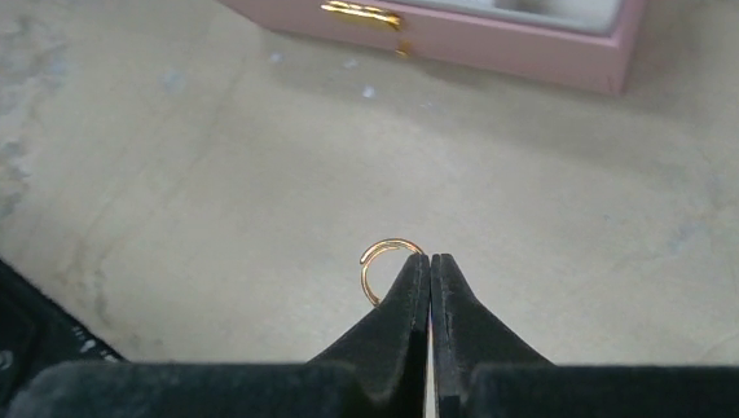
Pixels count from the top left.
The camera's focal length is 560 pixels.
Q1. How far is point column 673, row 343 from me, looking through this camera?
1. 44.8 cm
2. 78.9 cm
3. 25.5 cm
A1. 3

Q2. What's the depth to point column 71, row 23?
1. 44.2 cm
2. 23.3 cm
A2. 1

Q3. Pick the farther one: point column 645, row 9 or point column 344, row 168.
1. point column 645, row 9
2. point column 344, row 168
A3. 2

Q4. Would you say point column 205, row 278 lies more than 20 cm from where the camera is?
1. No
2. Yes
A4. 2

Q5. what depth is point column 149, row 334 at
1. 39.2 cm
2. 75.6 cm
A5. 1

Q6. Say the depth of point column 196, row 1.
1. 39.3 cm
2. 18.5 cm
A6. 1

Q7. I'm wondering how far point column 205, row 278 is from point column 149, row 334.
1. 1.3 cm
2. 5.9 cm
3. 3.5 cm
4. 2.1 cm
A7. 2

